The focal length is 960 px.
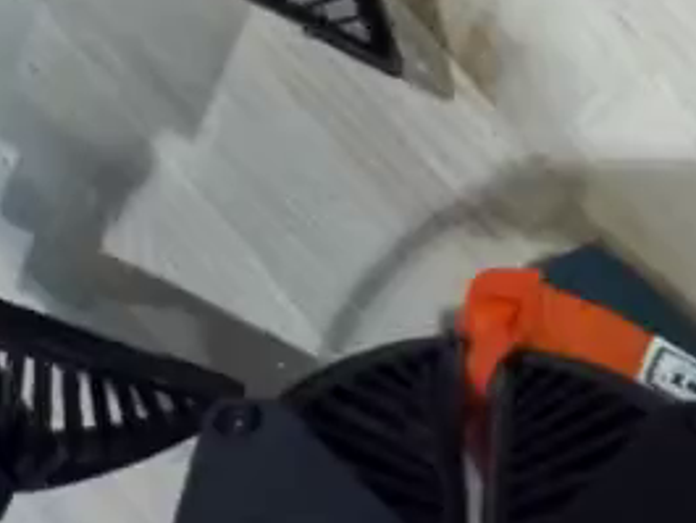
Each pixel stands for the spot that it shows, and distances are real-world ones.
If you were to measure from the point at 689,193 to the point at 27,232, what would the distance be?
22.1 centimetres

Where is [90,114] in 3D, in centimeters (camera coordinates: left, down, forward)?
(8.5, -4.9, 33.5)

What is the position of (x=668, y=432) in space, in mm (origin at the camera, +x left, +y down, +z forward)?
(-48, 26, 140)

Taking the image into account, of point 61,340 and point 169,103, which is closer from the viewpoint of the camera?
point 61,340

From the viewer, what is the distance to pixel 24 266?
1.131 ft

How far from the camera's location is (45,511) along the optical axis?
35.0 cm

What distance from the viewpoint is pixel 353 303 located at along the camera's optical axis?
31.8cm

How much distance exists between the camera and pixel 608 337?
22.8cm

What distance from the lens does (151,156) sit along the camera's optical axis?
1.085 ft

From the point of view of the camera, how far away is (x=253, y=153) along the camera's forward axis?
0.322 meters

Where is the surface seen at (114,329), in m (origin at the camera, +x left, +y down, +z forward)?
(0.078, 0.023, 0.338)

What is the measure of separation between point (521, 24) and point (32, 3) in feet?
0.536

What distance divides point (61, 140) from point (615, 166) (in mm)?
185

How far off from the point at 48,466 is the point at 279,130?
13.1 centimetres

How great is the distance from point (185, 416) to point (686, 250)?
15.8 centimetres

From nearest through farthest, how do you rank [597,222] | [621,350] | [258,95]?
1. [621,350]
2. [597,222]
3. [258,95]

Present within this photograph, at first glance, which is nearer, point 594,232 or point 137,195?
point 594,232

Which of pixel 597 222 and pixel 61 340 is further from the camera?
pixel 597 222

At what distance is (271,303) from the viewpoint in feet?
1.064

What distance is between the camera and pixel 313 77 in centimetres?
31.6

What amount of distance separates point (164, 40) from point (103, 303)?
3.56 inches

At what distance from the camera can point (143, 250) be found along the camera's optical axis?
334mm

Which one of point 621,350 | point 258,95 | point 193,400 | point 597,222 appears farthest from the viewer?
point 258,95
